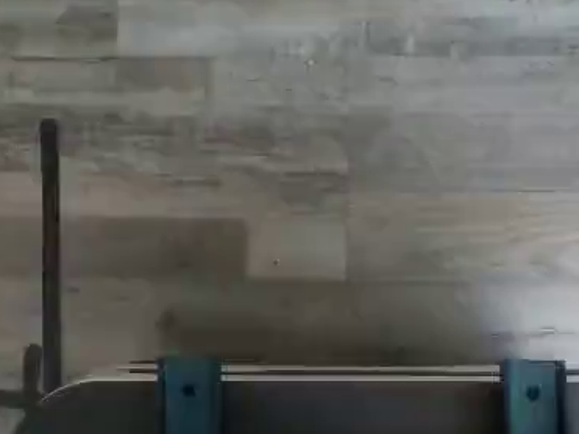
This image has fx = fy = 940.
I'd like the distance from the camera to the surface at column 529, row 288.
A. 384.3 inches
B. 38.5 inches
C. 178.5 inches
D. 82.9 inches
B
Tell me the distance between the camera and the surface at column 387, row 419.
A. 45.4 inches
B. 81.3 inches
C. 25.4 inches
C
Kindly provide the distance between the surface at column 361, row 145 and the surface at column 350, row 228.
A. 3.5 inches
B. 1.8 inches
A
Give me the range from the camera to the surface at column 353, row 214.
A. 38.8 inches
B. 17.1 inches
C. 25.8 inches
A
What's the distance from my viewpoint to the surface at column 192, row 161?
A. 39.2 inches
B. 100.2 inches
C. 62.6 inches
A
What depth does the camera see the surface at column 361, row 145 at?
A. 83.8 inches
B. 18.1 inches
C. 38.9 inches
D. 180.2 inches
C
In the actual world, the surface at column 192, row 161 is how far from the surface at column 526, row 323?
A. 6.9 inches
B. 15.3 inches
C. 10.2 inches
B
